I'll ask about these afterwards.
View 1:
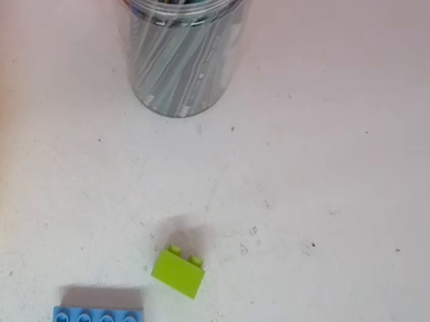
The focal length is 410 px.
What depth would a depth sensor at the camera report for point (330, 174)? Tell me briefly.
13.5in.
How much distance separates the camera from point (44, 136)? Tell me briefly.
12.8in, roughly.
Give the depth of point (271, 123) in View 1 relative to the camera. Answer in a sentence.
Its depth is about 13.7in.
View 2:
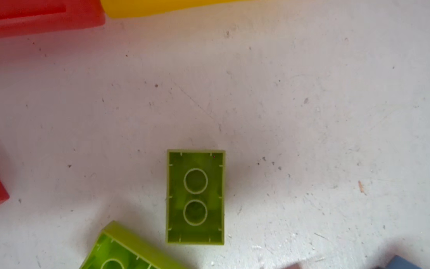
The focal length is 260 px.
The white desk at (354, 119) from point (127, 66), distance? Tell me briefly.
roughly 5.7in
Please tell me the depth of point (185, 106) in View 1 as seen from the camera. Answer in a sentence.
I'd estimate 12.7in.
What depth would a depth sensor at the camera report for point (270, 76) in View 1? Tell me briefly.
14.0in from the camera.
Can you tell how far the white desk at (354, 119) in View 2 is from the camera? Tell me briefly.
About 6.7in from the camera.
